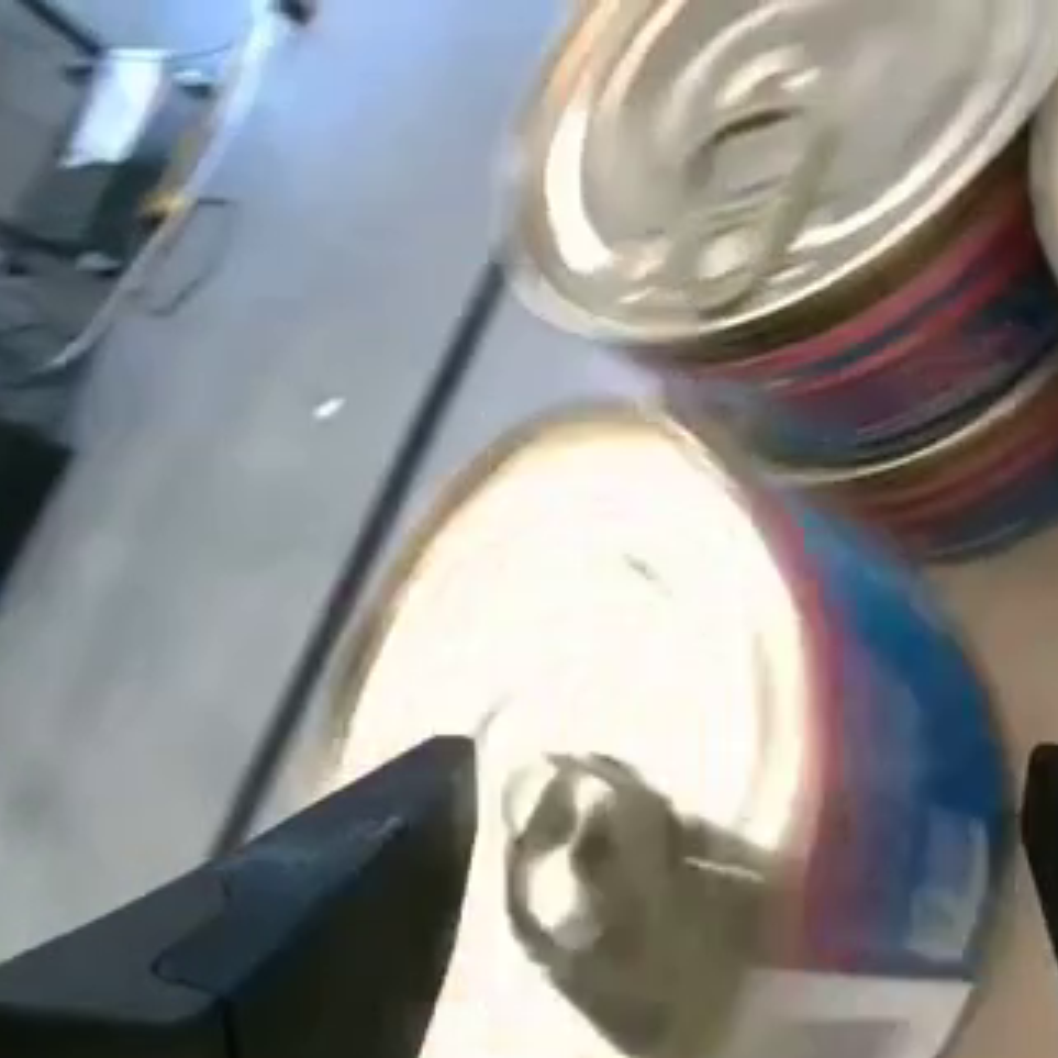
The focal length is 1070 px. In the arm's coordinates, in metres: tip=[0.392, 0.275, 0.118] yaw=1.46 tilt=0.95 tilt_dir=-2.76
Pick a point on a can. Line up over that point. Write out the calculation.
Can: at (680, 792)
Spot straight below the gripper: (753, 789)
Offset right in the picture ≈ -0.006 m
Offset up in the picture ≈ 0.000 m
Picture right, in the arm's axes = (cos(yaw), sin(yaw)) = (cos(1.46), sin(1.46)) = (0.111, 0.994)
Picture up, in the arm's axes = (-sin(yaw), cos(yaw)) = (-0.994, 0.111)
Move = offset right × picture right + offset up × picture up = -0.006 × (0.111, 0.994) + 0.000 × (-0.994, 0.111) = (-0.001, -0.006) m
New position = tip + move = (0.392, 0.275) + (-0.001, -0.006) = (0.391, 0.269) m
Length of the move = √((-0.001)² + (-0.006)²) = 0.006 m
Already lined up (within 0.02 m)? 0.006 < 0.02, so yes
